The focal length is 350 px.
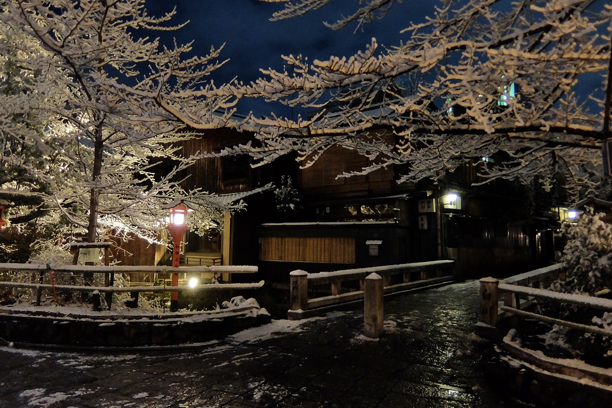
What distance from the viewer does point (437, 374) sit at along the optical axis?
5754 mm

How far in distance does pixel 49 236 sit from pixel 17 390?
8.01 metres

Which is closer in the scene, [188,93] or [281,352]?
[188,93]

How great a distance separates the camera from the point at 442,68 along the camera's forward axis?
485cm

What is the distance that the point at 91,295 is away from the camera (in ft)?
30.3

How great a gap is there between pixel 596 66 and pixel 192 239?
2172cm

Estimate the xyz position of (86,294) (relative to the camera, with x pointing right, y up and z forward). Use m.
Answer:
(-5.93, -2.44, 9.35)

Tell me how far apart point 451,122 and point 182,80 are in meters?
8.28

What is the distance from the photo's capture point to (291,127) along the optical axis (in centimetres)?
596

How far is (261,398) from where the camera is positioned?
16.2ft

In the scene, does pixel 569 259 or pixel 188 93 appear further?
pixel 569 259

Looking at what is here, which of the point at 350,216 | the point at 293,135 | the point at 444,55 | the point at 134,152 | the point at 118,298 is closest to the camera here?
the point at 444,55

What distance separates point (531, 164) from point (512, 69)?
16.8 feet

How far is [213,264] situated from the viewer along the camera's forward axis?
67.7 ft

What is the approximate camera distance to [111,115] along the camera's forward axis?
31.3ft

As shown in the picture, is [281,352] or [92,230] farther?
[92,230]

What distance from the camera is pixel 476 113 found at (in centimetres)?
516

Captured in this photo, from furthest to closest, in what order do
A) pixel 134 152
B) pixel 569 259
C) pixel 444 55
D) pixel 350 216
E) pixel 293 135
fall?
pixel 350 216 → pixel 134 152 → pixel 569 259 → pixel 293 135 → pixel 444 55

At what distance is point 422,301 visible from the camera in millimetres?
11828

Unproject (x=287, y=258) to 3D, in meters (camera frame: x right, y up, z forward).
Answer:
(-1.07, -3.07, 19.59)

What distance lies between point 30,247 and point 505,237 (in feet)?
83.7

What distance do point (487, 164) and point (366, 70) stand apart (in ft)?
67.6

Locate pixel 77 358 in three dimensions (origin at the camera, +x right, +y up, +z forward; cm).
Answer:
(-458, -308, 692)
